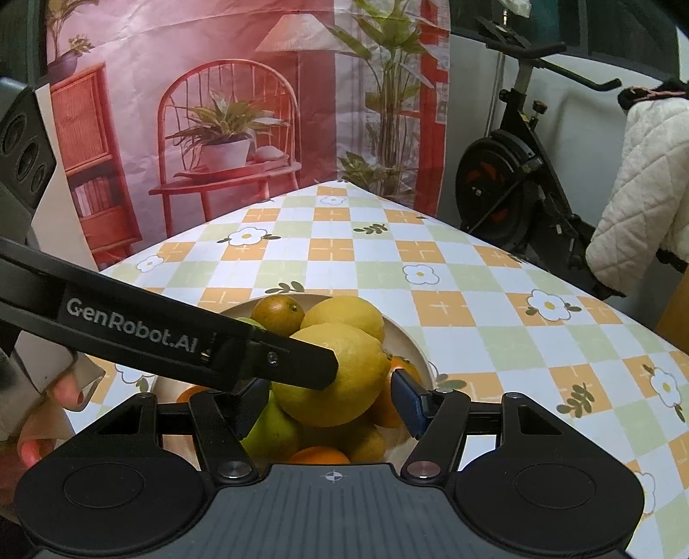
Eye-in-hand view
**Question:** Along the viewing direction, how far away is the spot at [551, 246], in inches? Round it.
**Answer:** 35

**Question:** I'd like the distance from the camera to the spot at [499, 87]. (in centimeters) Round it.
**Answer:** 111

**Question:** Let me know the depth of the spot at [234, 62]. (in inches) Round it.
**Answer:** 26

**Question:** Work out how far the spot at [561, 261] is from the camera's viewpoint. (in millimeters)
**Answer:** 838

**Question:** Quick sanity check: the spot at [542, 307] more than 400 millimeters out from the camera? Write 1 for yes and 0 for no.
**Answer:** 0

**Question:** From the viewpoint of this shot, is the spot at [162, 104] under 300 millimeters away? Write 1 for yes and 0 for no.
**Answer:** 0

